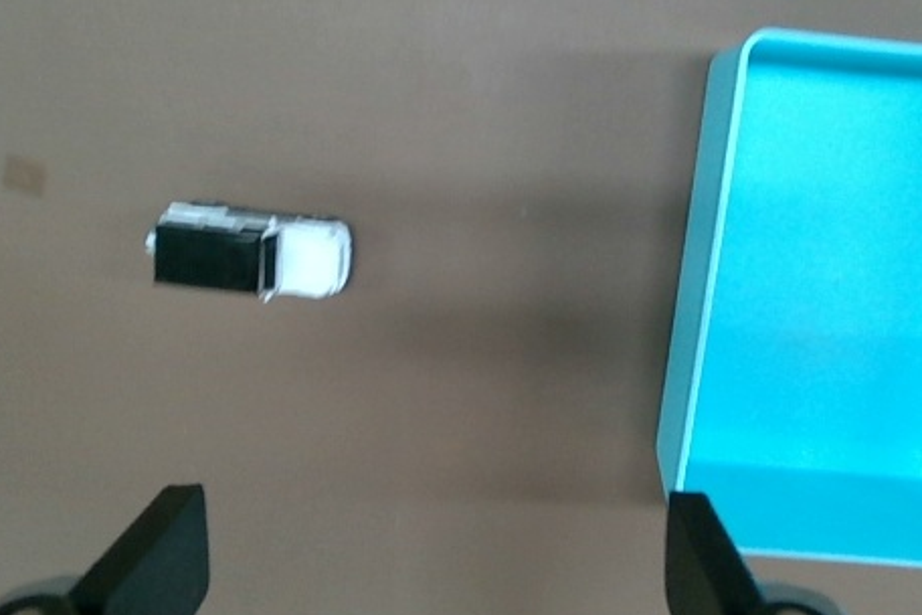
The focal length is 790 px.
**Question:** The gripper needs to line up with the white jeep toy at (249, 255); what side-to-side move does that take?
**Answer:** 13.5 cm left, more or less.

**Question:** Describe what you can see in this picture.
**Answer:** A small toy vehicle lies on a plain brownish surface, with a bright rectangular container partly in view on the right. Two dark gripper fingers reach in from the bottom edge.

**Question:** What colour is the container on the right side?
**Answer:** It is bright blue, close to cyan.

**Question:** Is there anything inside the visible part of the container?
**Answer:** No, the part of the container that can be seen is empty.

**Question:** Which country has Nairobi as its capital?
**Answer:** Nairobi is the capital of Kenya.

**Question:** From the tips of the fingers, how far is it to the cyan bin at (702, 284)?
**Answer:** 34.0 cm in a straight line.

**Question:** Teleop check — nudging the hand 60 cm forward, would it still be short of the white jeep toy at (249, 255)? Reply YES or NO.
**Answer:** NO

